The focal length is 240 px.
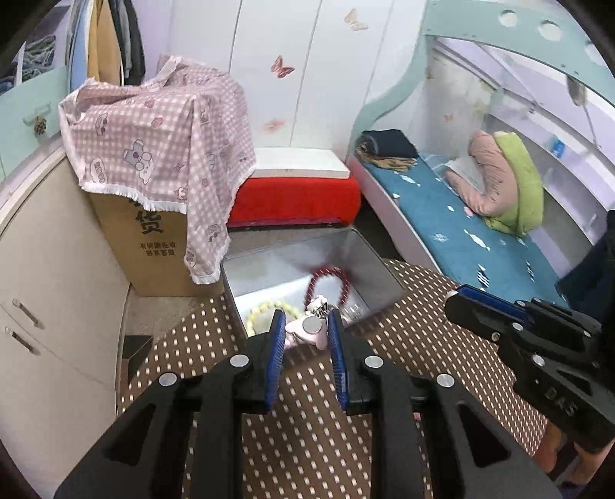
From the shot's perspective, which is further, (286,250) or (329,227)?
(329,227)

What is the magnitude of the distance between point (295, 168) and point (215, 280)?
72.6 centimetres

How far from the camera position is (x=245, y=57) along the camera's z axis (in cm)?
87.1

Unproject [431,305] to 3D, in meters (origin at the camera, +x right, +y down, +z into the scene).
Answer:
(0.164, 0.064, 0.282)

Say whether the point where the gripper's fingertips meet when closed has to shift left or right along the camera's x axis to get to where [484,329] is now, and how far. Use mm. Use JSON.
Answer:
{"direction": "right", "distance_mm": 96}

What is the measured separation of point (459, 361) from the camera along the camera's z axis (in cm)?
22.9

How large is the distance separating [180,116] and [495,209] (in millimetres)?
1494

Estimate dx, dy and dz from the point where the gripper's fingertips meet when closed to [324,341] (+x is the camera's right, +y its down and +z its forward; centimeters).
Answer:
(0.9, 1.1, -0.6)

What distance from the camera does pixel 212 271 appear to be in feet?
2.182

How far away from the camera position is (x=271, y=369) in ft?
0.264

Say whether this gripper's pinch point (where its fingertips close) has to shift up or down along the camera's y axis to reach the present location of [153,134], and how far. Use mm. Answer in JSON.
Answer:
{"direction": "up", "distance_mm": 345}

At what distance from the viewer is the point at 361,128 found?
1.306m

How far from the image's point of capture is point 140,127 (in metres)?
0.423

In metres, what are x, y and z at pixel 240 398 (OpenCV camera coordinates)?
(-0.022, 0.045, 0.065)

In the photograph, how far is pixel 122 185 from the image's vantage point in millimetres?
510

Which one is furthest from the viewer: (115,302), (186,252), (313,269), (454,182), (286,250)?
(454,182)

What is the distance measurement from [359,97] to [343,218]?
2.524ft

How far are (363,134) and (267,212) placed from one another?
73.9 centimetres

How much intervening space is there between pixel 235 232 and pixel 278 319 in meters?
1.261

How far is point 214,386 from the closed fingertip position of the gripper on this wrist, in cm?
7.3

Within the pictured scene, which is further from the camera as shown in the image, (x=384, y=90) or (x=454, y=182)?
(x=454, y=182)

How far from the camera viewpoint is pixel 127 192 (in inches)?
20.52

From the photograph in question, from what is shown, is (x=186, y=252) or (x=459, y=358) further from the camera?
(x=186, y=252)

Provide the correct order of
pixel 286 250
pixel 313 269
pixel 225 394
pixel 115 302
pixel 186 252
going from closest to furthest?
pixel 225 394 < pixel 286 250 < pixel 313 269 < pixel 186 252 < pixel 115 302

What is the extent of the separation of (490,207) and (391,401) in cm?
144.4

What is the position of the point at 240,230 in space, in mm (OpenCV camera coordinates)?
(-390, -157, 1314)

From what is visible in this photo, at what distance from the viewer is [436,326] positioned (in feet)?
0.857
